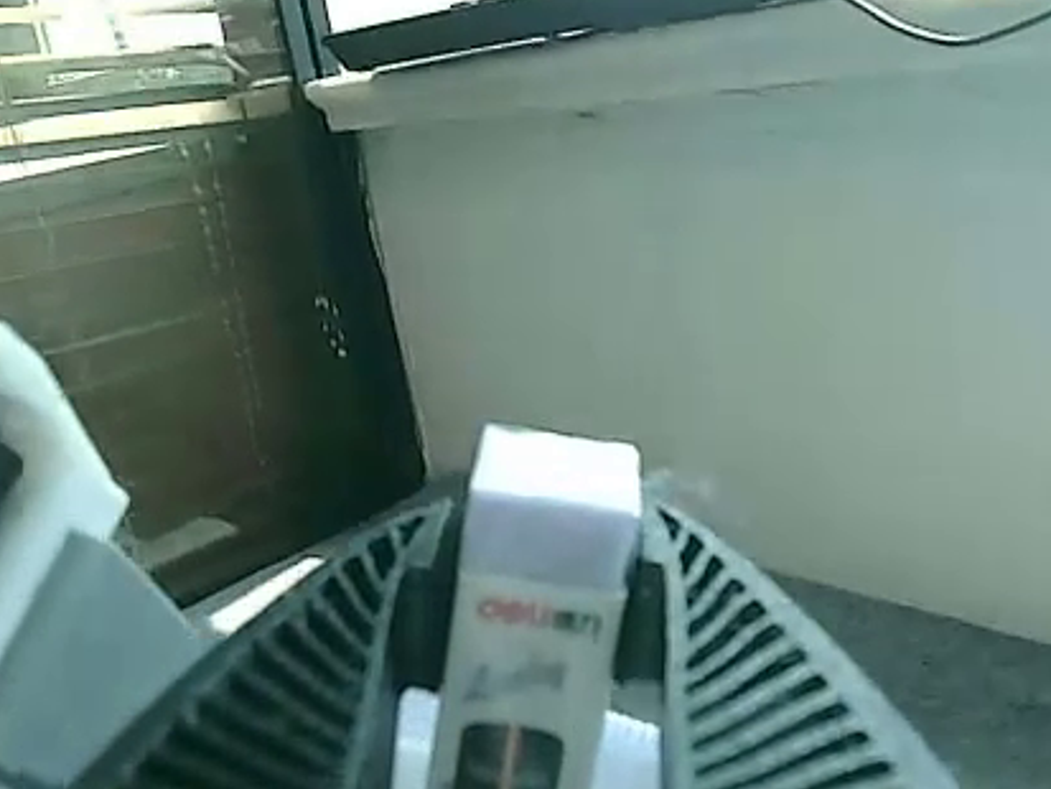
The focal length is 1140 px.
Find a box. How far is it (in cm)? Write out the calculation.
Location: (548, 545)
Edge pixels: (442, 671), (606, 696)
Apparent size = √((606 − 442)² + (696 − 671)²) = 166 px
Physical size ≈ 1.7 cm
Distance = focal length × physical size / apparent size = 1140 × 1.7 / 166 = 11.7 cm
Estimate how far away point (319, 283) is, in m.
0.720
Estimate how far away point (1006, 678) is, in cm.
45.6
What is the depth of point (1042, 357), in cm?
44.0
